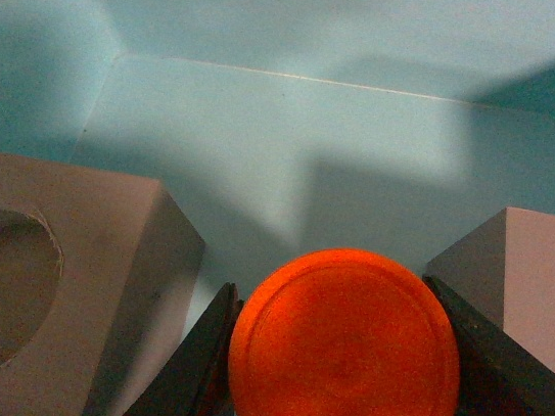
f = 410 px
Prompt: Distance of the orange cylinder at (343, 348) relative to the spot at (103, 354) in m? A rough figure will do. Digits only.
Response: 0.08

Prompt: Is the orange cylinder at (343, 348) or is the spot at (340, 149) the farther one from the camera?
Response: spot at (340, 149)

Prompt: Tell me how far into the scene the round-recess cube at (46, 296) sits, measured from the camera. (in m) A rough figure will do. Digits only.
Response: 0.13

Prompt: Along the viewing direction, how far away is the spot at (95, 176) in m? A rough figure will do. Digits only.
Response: 0.14

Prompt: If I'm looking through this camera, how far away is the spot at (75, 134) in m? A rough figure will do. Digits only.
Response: 0.24

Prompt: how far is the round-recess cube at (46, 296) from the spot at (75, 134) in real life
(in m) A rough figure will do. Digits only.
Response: 0.14

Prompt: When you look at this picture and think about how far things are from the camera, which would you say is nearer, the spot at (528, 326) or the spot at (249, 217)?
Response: spot at (528, 326)

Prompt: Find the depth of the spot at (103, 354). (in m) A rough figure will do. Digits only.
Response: 0.12

